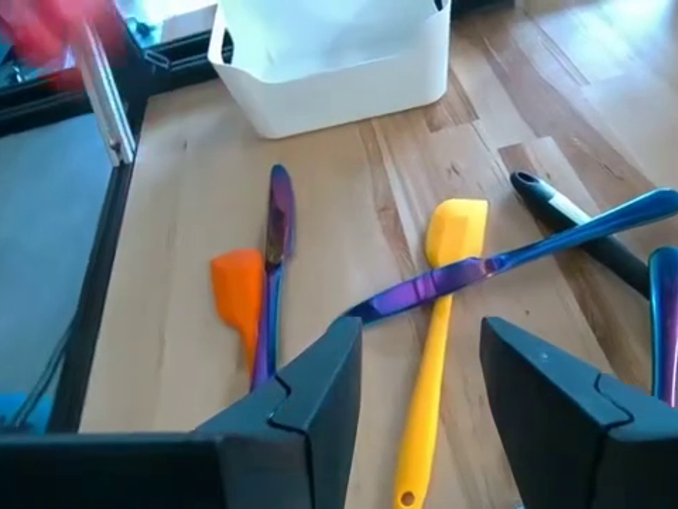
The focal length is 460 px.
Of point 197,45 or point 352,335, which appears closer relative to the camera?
point 352,335

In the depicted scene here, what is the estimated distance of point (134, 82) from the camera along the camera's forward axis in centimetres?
50.0

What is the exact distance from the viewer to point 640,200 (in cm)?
25.8

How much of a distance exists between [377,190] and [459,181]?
6.3cm

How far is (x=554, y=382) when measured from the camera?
6.8 centimetres

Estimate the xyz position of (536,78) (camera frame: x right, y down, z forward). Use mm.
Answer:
(175, -157, 387)

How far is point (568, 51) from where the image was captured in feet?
1.306

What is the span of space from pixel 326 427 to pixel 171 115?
0.488 metres

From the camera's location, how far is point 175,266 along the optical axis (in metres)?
0.360

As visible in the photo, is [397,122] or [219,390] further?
[397,122]

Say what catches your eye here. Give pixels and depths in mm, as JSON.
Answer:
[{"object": "blue-purple knife", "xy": [531, 255], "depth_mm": 269}, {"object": "yellow spatula", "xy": [439, 306], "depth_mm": 275}, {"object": "orange spatula", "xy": [238, 289], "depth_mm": 325}]

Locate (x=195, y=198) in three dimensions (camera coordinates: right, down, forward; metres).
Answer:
(-0.121, -0.048, 0.402)

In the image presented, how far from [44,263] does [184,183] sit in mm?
1507

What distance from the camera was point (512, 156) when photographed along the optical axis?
1.120 ft

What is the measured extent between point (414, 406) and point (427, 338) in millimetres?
41

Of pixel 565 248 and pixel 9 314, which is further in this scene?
pixel 9 314

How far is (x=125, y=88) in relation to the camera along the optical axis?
496 millimetres

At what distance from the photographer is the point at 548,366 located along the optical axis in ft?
0.241
